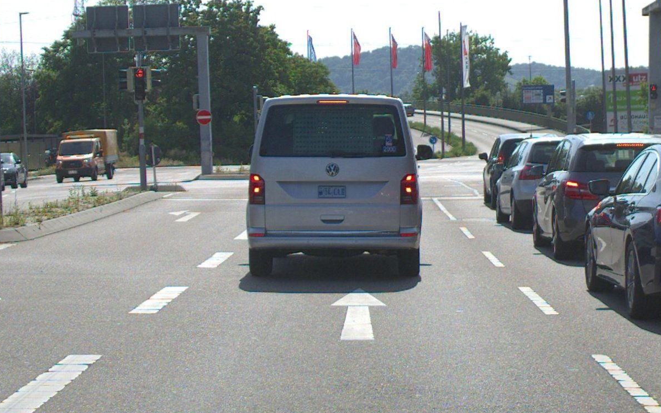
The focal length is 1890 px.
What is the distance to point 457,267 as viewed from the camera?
71.7ft

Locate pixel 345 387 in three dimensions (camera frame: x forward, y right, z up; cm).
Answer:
(1131, 9, -107)

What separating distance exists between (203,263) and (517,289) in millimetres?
5113

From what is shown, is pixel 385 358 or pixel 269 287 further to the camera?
pixel 269 287

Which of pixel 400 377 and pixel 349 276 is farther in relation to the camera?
pixel 349 276

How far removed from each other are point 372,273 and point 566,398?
10.1 m

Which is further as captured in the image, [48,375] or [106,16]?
[106,16]

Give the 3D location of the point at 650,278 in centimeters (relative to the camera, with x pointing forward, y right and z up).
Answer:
(1486, 251, -56)

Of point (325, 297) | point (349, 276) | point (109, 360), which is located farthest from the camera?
point (349, 276)

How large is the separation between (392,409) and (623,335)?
437 cm

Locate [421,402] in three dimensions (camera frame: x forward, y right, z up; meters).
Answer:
(10.83, 0.52, -1.11)

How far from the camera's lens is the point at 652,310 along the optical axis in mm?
15528

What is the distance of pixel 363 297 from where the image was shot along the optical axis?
58.4 feet

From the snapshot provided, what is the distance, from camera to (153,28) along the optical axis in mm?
73949

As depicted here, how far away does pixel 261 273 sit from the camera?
68.5 ft

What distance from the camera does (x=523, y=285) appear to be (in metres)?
19.1

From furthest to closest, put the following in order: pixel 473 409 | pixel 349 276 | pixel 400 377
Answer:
pixel 349 276
pixel 400 377
pixel 473 409

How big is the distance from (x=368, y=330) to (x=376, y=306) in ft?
7.09

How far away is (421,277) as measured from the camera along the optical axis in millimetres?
20061

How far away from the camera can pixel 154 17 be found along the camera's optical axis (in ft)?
245

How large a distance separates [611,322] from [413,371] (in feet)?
12.0

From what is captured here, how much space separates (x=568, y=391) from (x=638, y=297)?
4.70 meters

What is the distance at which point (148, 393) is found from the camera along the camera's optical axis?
11.1 metres
